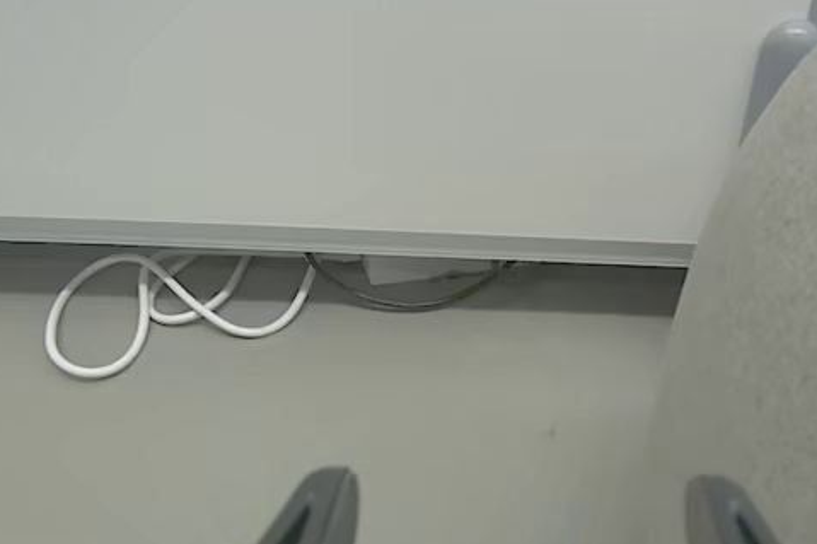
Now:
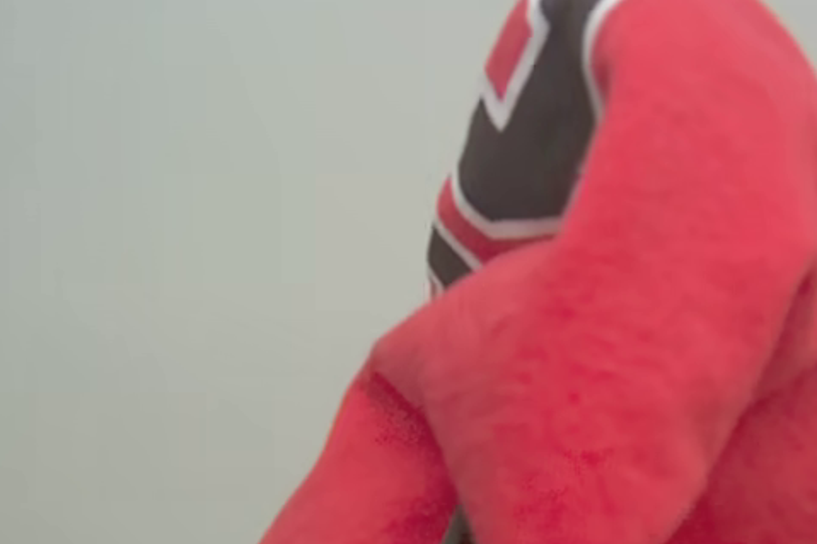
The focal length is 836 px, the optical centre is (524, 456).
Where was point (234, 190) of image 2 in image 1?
out of view
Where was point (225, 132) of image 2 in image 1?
out of view
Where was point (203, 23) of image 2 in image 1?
out of view
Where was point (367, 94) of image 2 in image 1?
out of view
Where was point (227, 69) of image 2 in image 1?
out of view
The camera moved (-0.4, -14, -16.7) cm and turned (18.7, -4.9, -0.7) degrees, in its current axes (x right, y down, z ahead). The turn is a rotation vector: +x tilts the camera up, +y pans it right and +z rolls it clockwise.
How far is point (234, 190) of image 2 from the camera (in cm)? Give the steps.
Match in image 1: out of view, so can't triangulate
Depth ≈ 64.9 cm
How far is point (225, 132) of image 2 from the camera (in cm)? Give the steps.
Match in image 1: out of view, so can't triangulate
Depth ≈ 63.1 cm
